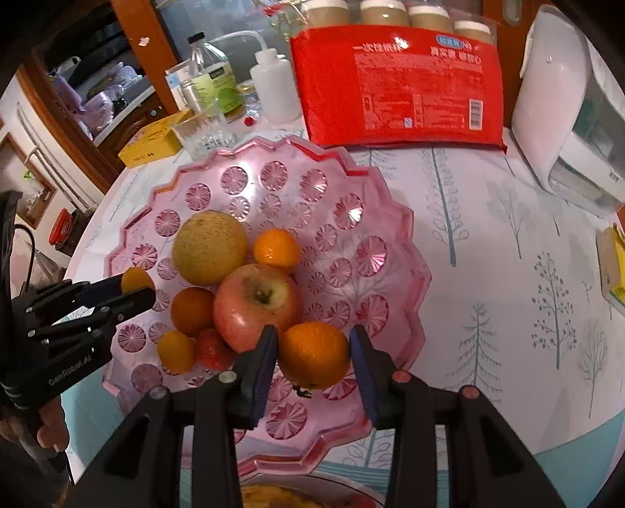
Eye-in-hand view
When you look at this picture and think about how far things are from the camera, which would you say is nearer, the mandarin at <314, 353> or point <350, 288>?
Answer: The mandarin at <314, 353>
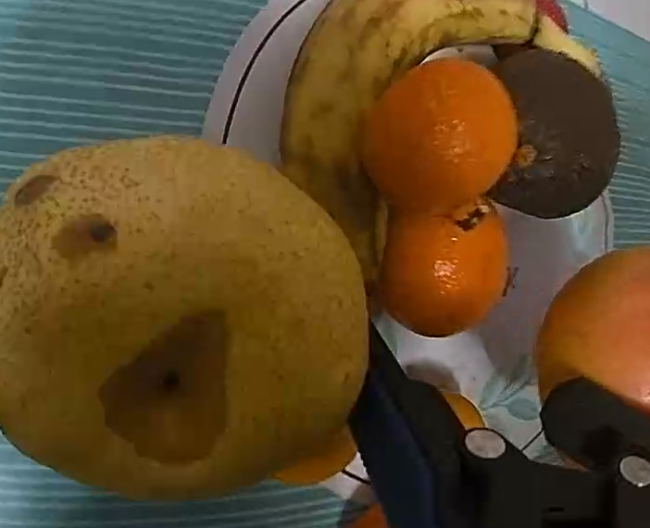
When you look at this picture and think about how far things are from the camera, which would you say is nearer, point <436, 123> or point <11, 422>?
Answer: Point <11, 422>
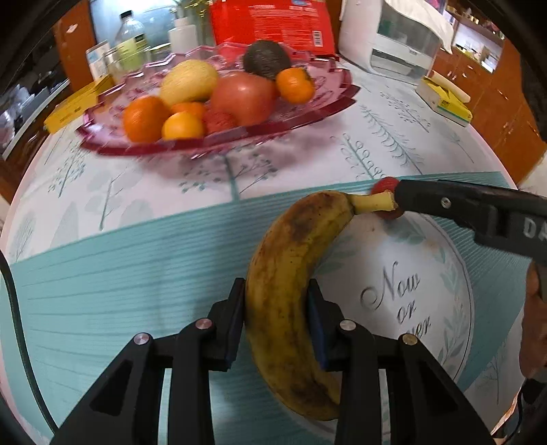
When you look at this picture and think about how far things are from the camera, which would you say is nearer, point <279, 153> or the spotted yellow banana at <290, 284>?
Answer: The spotted yellow banana at <290, 284>
